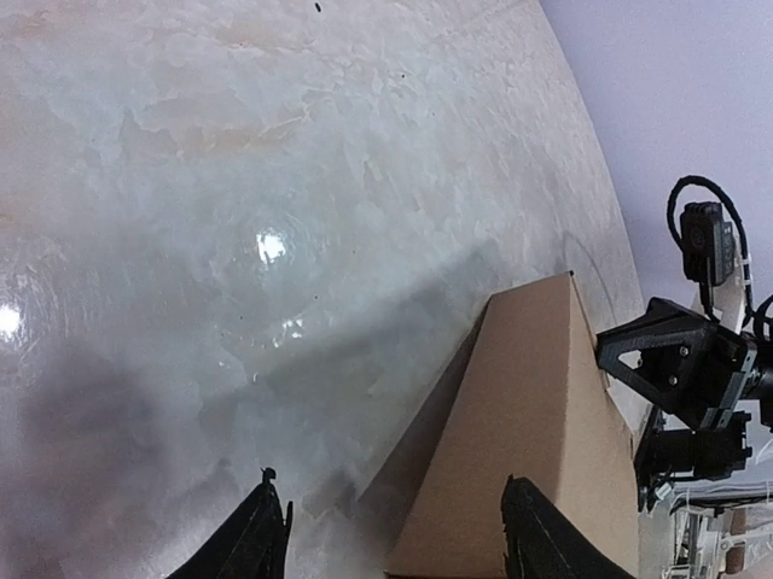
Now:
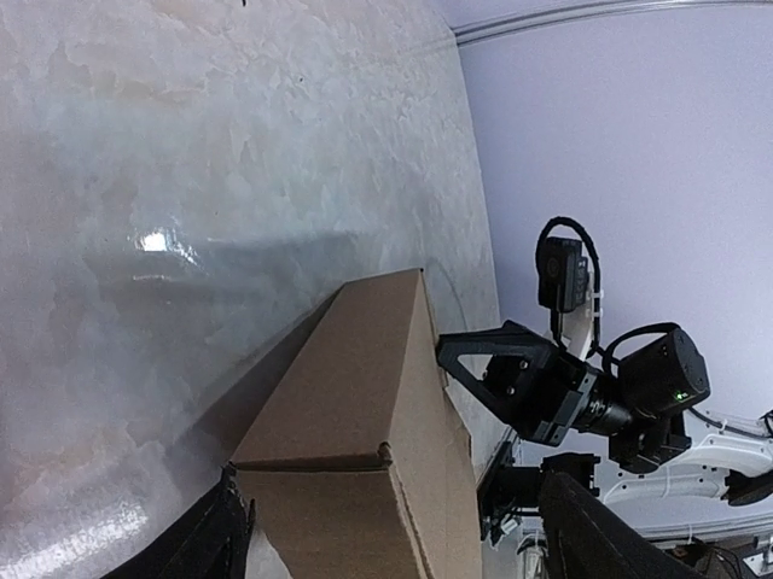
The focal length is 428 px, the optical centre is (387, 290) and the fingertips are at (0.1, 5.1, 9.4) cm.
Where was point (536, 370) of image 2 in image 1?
[697, 354]
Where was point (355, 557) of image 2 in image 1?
out of view
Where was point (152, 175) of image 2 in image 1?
[274, 230]
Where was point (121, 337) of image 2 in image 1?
[280, 415]
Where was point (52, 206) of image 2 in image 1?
[172, 299]
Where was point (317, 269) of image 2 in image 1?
[466, 280]
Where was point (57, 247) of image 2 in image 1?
[190, 344]
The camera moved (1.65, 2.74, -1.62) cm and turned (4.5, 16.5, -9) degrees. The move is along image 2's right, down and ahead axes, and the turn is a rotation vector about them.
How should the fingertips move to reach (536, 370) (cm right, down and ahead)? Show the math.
Match in image 1: (697, 354)
Lens distortion: too large to triangulate
Depth by eye: about 28.1 cm
Right of the camera: about 10.3 cm
Down from the camera: about 5.6 cm
Offset = (right, down, depth) - fingertips = (10.3, 5.6, 28.1) - (0.1, 5.1, 9.4) = (10.2, 0.5, 18.7) cm
If I closed now, would that point be between the fingertips? no
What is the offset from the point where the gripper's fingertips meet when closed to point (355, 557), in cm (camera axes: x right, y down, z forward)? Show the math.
Match in image 1: out of view, so can't triangulate
Depth by eye: about 12.6 cm
Right of the camera: about -1.1 cm
Down from the camera: about 9.1 cm
Offset = (right, down, depth) - fingertips = (-1.1, 9.1, 12.6) - (0.1, 5.1, 9.4) = (-1.2, 4.0, 3.2) cm
If I closed now, would that point be between the fingertips? no
